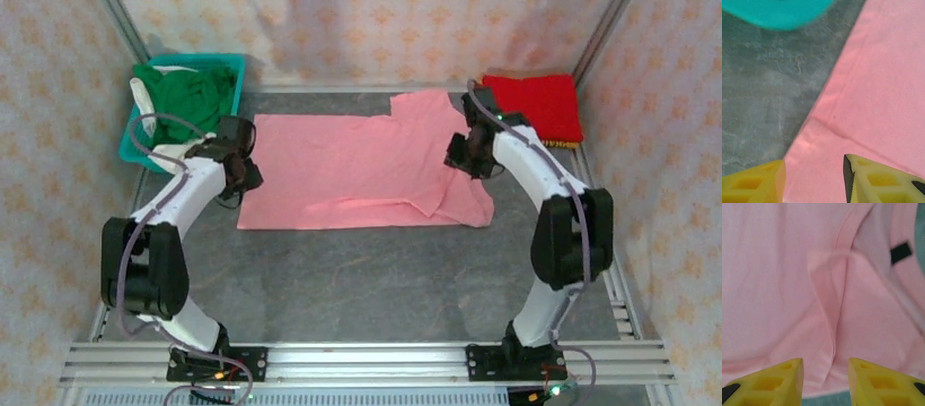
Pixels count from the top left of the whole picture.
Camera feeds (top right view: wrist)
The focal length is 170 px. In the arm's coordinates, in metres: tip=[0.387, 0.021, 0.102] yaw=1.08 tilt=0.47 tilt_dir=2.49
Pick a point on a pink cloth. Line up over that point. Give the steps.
Pink cloth: at (890, 84)
Spot straight below the gripper: (808, 134)
Offset right in the picture ≈ 0.093 m
Offset up in the picture ≈ 0.054 m
Picture right, in the arm's axes = (cos(yaw), sin(yaw)) = (cos(1.08), sin(1.08)) = (0.471, 0.882)
Picture up, in the arm's axes = (-sin(yaw), cos(yaw)) = (-0.882, 0.471)
Move = offset right * picture right + offset up * picture up = 0.093 * (0.471, 0.882) + 0.054 * (-0.882, 0.471) = (-0.004, 0.107) m
Goal = tip + move = (0.387, 0.021) + (-0.004, 0.107) = (0.383, 0.128) m
Length of the move = sqrt((-0.004)^2 + 0.107^2) = 0.107 m
Lined up already (within 0.02 m)? 0.107 >= 0.02, so no
